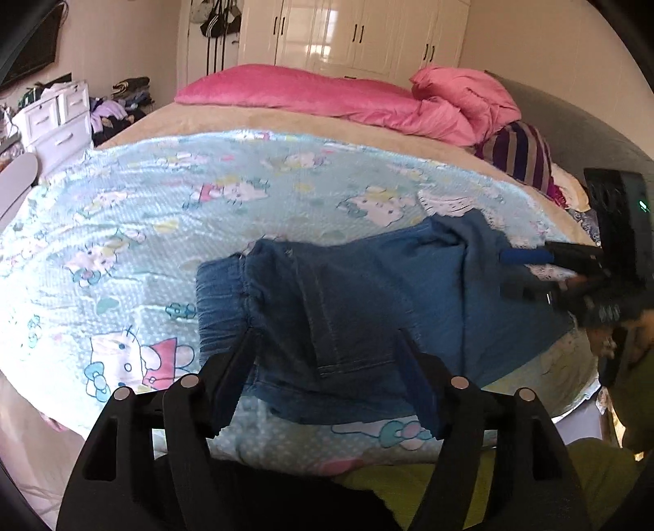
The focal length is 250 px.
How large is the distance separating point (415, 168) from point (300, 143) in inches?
10.73

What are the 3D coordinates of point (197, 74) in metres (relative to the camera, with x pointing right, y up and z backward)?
(-1.656, 2.533, -2.196)

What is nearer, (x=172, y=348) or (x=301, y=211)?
(x=172, y=348)

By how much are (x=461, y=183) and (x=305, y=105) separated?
65.7cm

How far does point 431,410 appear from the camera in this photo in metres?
0.064

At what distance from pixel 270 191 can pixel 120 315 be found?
267 millimetres

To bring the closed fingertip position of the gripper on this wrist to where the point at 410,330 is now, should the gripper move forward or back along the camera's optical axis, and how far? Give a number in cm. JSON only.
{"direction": "forward", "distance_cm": 7.5}

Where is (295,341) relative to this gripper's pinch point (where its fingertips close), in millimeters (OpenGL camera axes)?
(-18, -10, -19)

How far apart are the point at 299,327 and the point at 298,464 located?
4.09 inches

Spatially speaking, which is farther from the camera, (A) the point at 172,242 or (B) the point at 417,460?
(A) the point at 172,242

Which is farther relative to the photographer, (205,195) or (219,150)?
(219,150)

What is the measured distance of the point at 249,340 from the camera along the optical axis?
101 mm

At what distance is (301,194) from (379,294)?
213 mm

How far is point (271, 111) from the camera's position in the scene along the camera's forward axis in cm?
81.2

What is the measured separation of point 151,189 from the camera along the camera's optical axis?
32.9 cm

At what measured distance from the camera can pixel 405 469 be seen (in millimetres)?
134

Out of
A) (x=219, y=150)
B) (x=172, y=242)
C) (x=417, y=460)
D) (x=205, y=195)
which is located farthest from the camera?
(x=219, y=150)

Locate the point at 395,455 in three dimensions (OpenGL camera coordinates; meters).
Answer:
(0.055, -0.146, -0.150)

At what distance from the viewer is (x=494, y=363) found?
19.1 centimetres

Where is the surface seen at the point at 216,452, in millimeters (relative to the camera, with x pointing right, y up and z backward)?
(-76, -129, -129)

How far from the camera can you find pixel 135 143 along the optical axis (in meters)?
0.490

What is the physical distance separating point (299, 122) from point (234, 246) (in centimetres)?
62.1

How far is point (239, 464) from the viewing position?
0.419 feet

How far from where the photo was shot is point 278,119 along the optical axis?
70.5 centimetres

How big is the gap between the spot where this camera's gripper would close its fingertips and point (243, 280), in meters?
0.071

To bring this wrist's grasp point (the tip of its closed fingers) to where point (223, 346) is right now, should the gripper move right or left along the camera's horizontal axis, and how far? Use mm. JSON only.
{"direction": "left", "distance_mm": 60}

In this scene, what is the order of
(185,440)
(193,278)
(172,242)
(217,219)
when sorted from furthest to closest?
(217,219)
(172,242)
(193,278)
(185,440)
